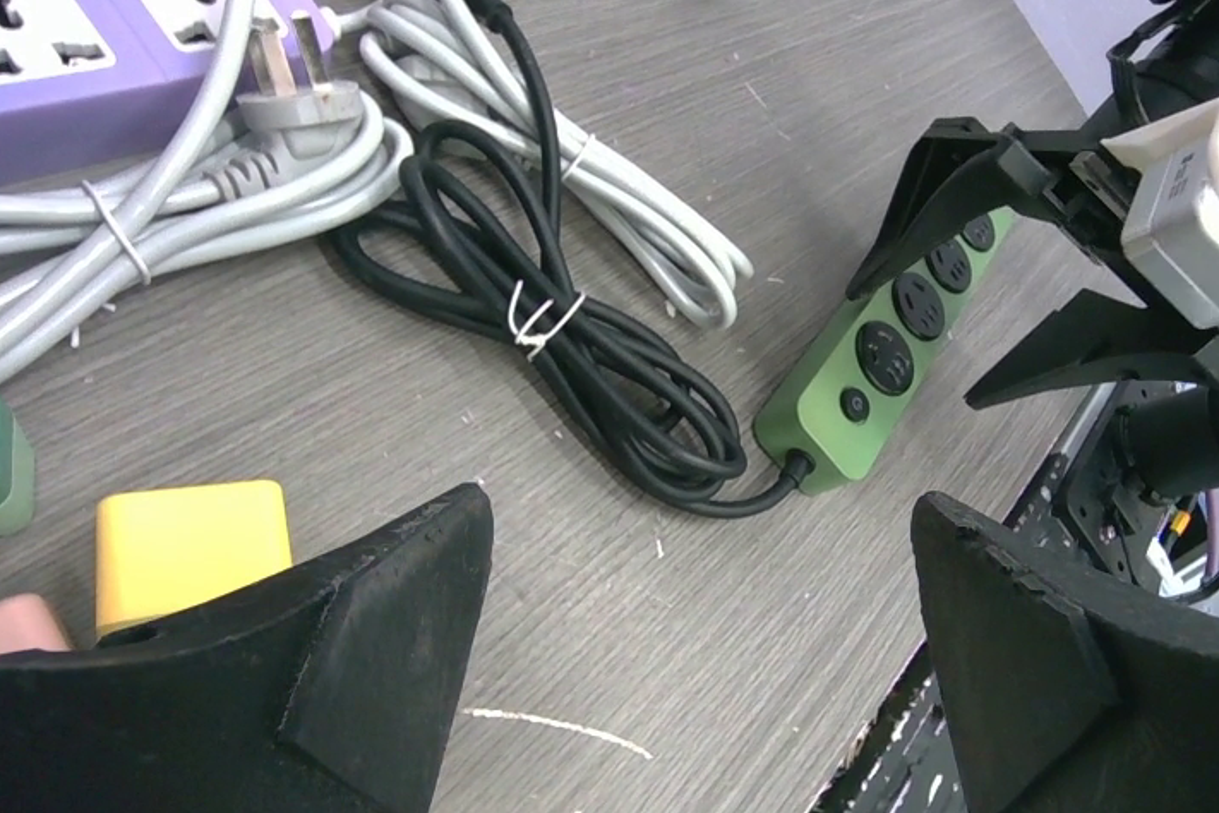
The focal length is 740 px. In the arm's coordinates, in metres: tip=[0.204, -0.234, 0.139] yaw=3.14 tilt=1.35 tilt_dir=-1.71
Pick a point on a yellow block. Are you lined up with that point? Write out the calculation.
Yellow block: at (191, 544)
Going straight down, the gripper lands at: (507, 603)
Gap right in the image ≈ -0.090 m
Gap up in the image ≈ 0.001 m
Image right, in the arm's axes = (cos(yaw), sin(yaw)) = (cos(3.14), sin(3.14)) = (-1.000, 0.002)
Image up, in the arm's axes = (-sin(yaw), cos(yaw)) = (-0.002, -1.000)
Move = gap right × image right + gap up × image up = -0.090 × (-1.000, 0.002) + 0.001 × (-0.002, -1.000) = (0.090, -0.001) m
New position = tip + move = (0.204, -0.234) + (0.090, -0.001) = (0.294, -0.235) m
Distance to move = √(0.090² + (-0.001)²) = 0.090 m
Lined up (within 0.02 m)? 0.090 ≥ 0.02, so no
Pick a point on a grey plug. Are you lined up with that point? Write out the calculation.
Grey plug: at (302, 90)
Going straight down, the gripper lands at: (507, 603)
Gap right in the image ≈ -0.095 m
Gap up in the image ≈ 0.136 m
Image right, in the arm's axes = (cos(yaw), sin(yaw)) = (cos(3.14), sin(3.14)) = (-1.000, 0.002)
Image up, in the arm's axes = (-sin(yaw), cos(yaw)) = (-0.002, -1.000)
Move = gap right × image right + gap up × image up = -0.095 × (-1.000, 0.002) + 0.136 × (-0.002, -1.000) = (0.095, -0.136) m
New position = tip + move = (0.204, -0.234) + (0.095, -0.136) = (0.299, -0.370) m
Distance to move = √(0.095² + (-0.136)²) = 0.166 m
Lined up (within 0.02 m)? 0.166 ≥ 0.02, so no
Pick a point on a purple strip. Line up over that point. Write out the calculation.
Purple strip: at (86, 66)
Going straight down, the gripper lands at: (507, 603)
Gap right in the image ≈ -0.145 m
Gap up in the image ≈ 0.125 m
Image right, in the arm's axes = (cos(yaw), sin(yaw)) = (cos(3.14), sin(3.14)) = (-1.000, 0.002)
Image up, in the arm's axes = (-sin(yaw), cos(yaw)) = (-0.002, -1.000)
Move = gap right × image right + gap up × image up = -0.145 × (-1.000, 0.002) + 0.125 × (-0.002, -1.000) = (0.145, -0.125) m
New position = tip + move = (0.204, -0.234) + (0.145, -0.125) = (0.349, -0.359) m
Distance to move = √(0.145² + (-0.125)²) = 0.191 m
Lined up to begin with (within 0.02 m)? 0.191 ≥ 0.02, so no
